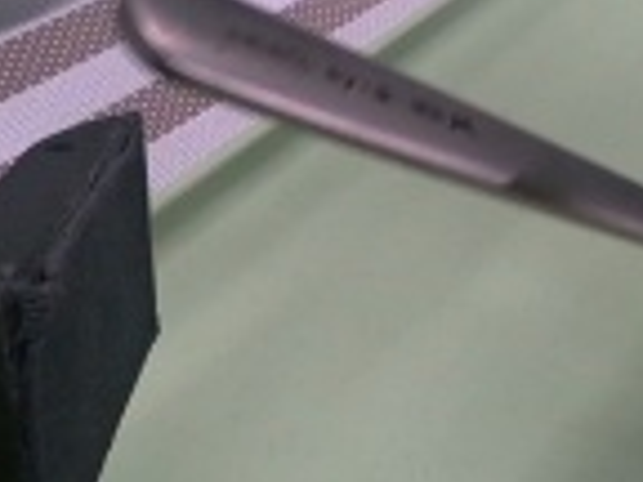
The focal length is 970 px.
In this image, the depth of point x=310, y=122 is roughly 9 centimeters.
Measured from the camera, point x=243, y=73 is 9 centimeters away.
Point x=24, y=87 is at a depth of 19 centimeters.
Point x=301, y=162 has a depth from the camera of 20 centimeters.
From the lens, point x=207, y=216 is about 19 centimeters away.
